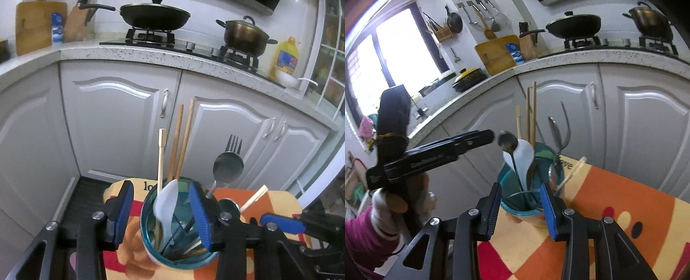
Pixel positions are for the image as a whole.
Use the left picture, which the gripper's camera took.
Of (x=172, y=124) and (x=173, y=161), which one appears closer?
(x=173, y=161)

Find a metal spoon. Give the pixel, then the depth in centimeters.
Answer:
(228, 166), 19.1 centimeters

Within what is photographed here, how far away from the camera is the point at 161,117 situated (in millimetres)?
583

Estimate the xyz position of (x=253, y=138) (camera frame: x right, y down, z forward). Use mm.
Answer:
(352, -10, 633)

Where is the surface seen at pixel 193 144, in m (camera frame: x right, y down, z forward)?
(0.085, 0.019, 0.660)

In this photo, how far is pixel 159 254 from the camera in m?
0.152

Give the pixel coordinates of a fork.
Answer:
(233,142)

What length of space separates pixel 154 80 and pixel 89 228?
49.8 centimetres

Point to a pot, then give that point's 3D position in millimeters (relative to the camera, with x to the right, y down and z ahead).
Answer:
[244, 35], at (337, -480, 573)

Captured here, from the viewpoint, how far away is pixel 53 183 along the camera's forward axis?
0.543m

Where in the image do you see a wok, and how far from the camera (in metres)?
[155,13], 0.495 metres

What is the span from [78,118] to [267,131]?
0.804m

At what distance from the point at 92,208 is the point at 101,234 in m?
0.834

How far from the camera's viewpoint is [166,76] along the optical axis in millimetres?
491

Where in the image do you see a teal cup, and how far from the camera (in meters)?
(175,262), 0.153 meters

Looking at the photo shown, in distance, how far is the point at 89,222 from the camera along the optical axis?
6.7 cm

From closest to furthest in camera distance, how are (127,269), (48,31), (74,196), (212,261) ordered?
(127,269) → (212,261) → (48,31) → (74,196)

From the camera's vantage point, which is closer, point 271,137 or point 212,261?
point 212,261

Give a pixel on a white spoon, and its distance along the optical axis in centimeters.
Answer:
(166, 204), 19.0 centimeters

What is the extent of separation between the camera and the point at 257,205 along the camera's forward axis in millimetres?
376

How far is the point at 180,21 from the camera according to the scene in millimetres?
575

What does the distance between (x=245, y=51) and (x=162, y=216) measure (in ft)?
2.519

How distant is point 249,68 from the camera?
0.639m
